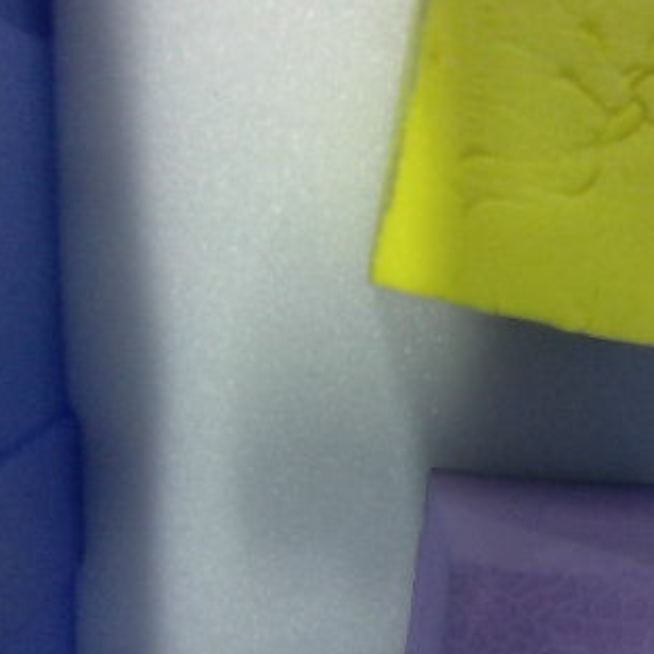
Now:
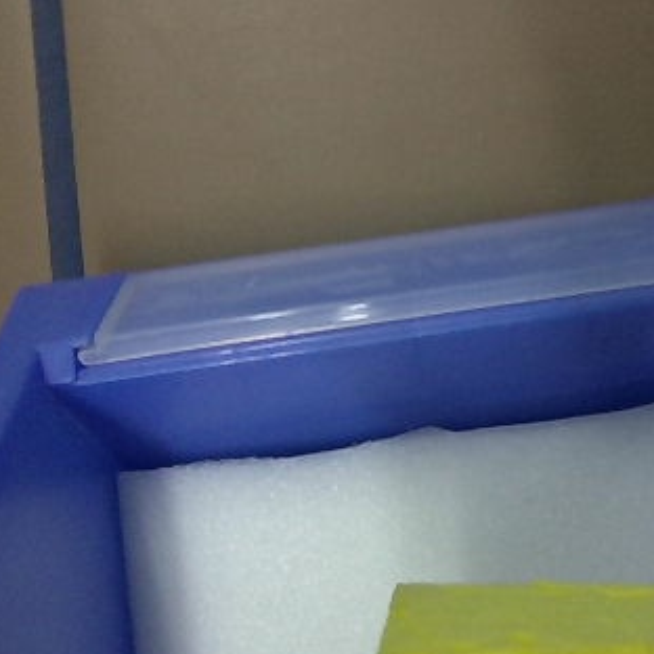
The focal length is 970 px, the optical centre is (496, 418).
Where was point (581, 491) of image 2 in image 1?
out of view
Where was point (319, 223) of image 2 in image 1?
out of view
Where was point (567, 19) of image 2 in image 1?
out of view
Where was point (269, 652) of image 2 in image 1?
[267, 41]
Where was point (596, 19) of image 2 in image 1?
out of view
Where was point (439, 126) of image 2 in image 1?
out of view
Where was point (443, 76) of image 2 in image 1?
out of view
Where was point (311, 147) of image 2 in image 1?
out of view
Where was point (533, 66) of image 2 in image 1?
out of view
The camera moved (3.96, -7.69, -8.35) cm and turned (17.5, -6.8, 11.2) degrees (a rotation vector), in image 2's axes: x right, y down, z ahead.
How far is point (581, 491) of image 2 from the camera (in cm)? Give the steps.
Match in image 1: out of view, so can't triangulate
Depth ≈ 30.4 cm
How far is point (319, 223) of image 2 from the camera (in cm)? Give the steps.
Match in image 1: out of view, so can't triangulate
Depth ≈ 32.7 cm
